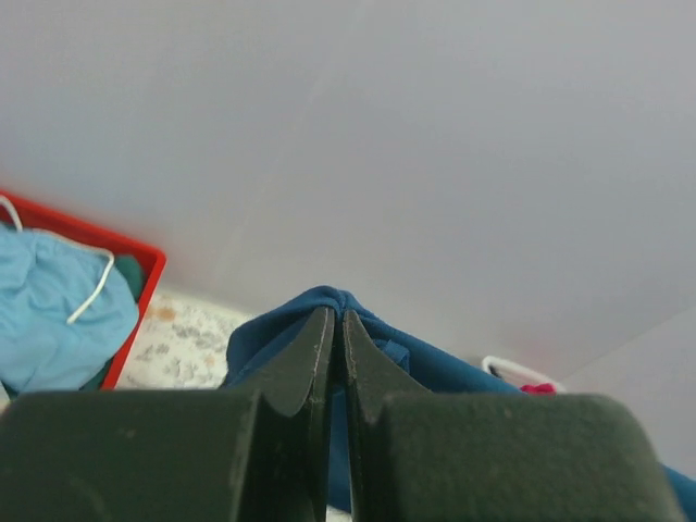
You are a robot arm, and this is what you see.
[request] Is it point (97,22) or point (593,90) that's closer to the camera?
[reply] point (97,22)
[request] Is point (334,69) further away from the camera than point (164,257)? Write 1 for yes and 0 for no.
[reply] 0
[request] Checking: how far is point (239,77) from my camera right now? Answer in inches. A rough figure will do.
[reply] 20 inches
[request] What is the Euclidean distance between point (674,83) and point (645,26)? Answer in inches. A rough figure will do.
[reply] 4 inches
